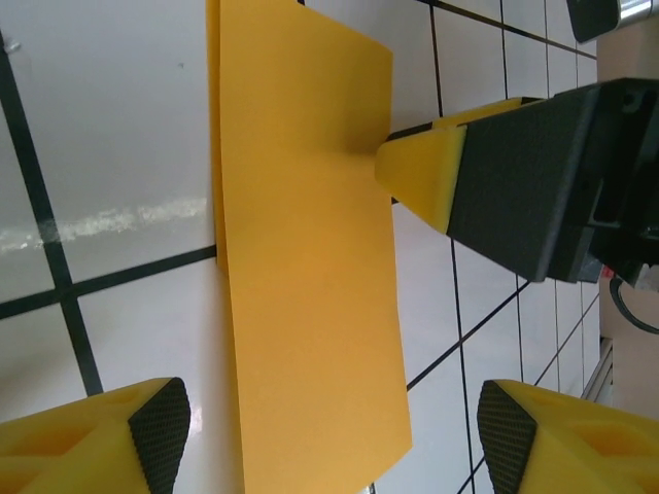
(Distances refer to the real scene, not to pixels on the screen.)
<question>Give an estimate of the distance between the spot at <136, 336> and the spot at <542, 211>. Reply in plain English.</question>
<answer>approx 12.5 centimeters</answer>
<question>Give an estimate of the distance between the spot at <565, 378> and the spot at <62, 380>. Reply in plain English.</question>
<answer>approx 48.7 centimeters</answer>
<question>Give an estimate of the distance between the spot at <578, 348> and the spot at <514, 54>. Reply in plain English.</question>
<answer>approx 35.2 centimeters</answer>
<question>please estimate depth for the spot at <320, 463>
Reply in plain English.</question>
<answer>That's 17.1 centimeters.</answer>
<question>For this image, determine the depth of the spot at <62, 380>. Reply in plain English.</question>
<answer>Somewhere near 10.3 centimeters.</answer>
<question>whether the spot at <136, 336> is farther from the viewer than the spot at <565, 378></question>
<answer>No.</answer>
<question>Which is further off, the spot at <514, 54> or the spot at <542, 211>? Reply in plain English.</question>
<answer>Farther: the spot at <514, 54></answer>
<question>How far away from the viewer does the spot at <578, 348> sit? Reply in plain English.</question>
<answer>Roughly 47.7 centimeters from the viewpoint.</answer>
